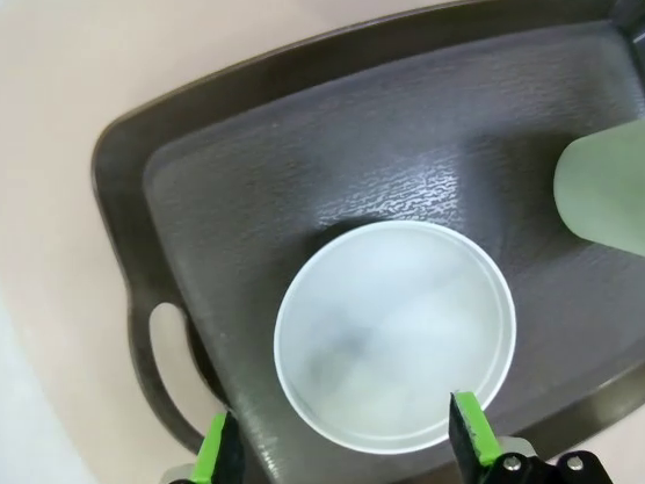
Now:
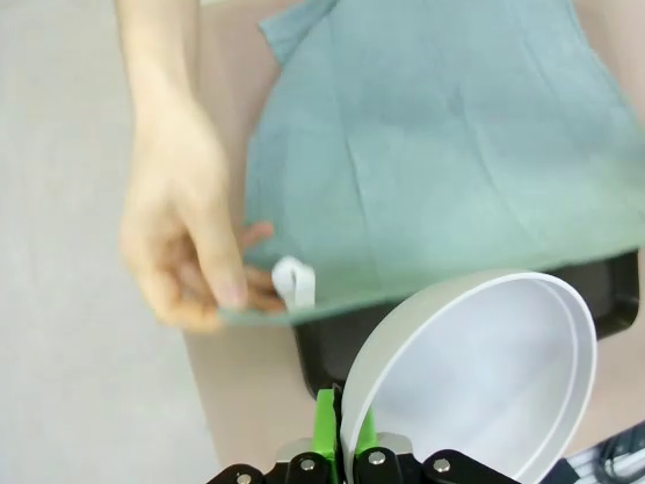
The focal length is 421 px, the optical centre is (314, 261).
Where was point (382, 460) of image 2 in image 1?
on the gripper
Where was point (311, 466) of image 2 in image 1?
on the gripper
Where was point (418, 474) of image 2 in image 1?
on the gripper
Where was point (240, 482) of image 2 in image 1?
on the gripper
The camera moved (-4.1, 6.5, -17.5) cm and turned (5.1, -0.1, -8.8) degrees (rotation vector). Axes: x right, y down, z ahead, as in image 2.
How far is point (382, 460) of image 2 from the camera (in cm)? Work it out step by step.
Match in image 1: it moves with the camera, so can't triangulate
Estimated depth ≈ 9.6 cm
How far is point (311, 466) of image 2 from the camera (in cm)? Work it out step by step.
Match in image 1: it moves with the camera, so can't triangulate
Estimated depth ≈ 9.6 cm
